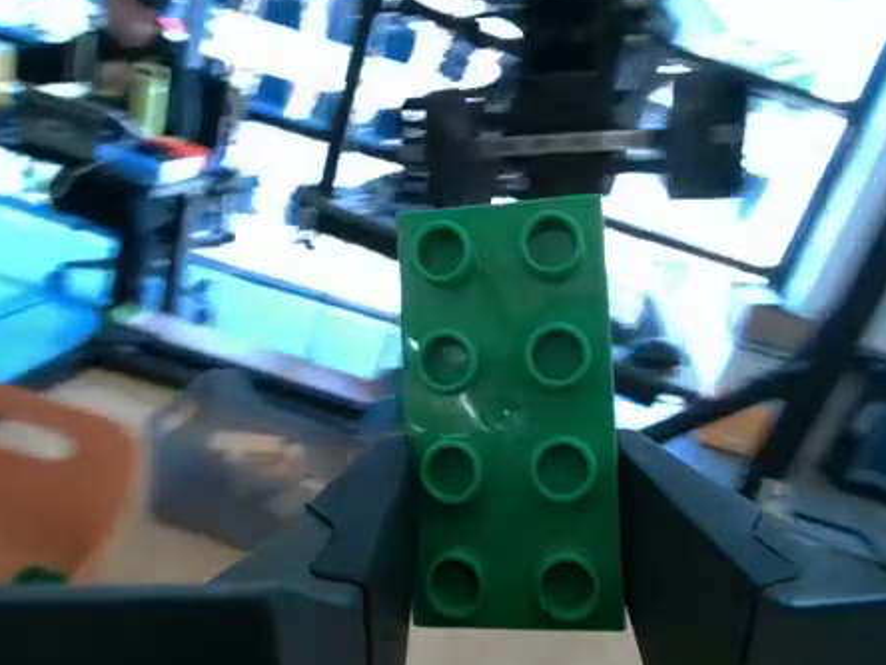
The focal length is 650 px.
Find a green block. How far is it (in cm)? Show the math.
Pixel: (507, 388)
Opposite edges: (500, 206), (519, 628)
Apparent size = √((519 − 500)² + (628 − 206)²) = 422 px
Actual size ≈ 6.3 cm
Depth = focal length × actual size / apparent size = 650 × 6.3 / 422 = 9.7 cm
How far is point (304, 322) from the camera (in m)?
3.113
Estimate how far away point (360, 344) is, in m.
3.096
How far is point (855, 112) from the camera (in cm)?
329.6
